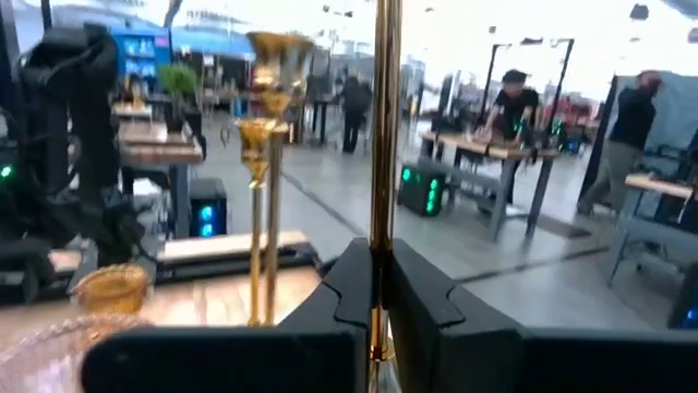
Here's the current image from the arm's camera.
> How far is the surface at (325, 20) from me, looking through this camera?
That's 471.7 cm.
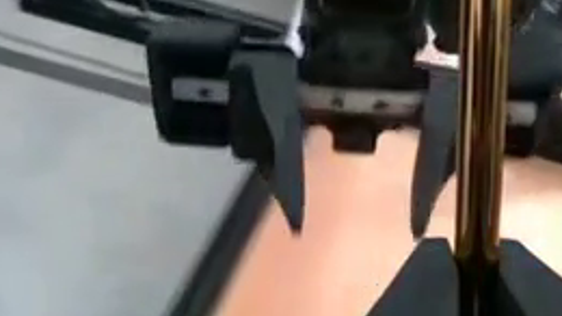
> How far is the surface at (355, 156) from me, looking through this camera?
That's 57.4 cm.
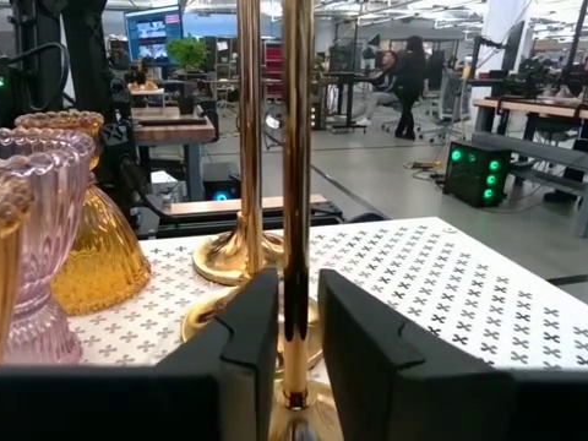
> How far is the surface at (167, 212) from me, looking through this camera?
That's 69.5 cm.
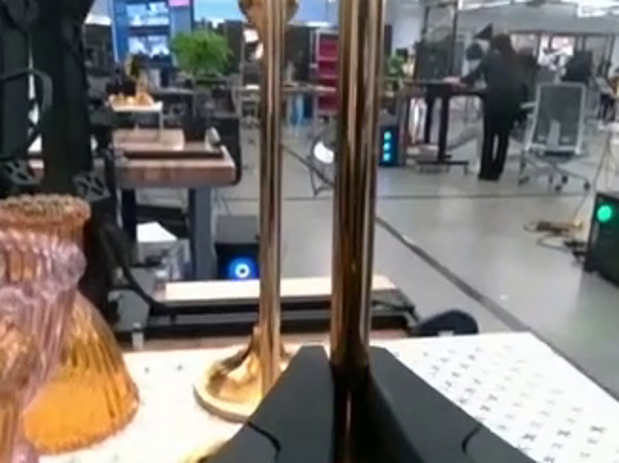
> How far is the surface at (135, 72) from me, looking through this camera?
That's 285.9 cm.
